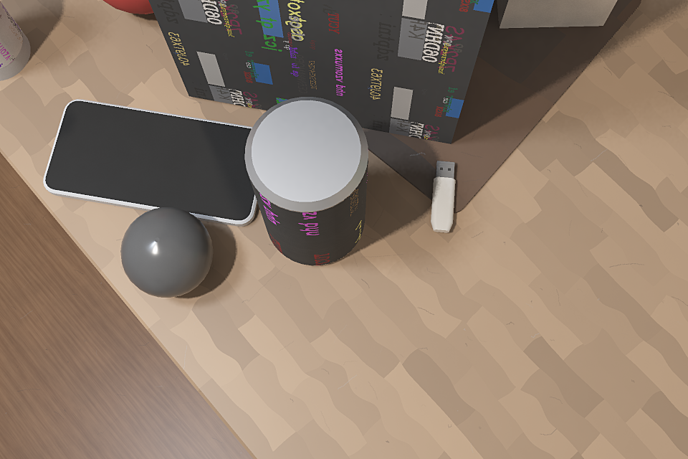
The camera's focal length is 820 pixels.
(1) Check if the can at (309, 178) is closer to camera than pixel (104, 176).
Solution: Yep.
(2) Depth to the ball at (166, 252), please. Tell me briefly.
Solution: Around 49 centimeters.
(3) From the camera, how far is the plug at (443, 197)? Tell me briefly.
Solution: The camera is 55 centimeters from the plug at (443, 197).
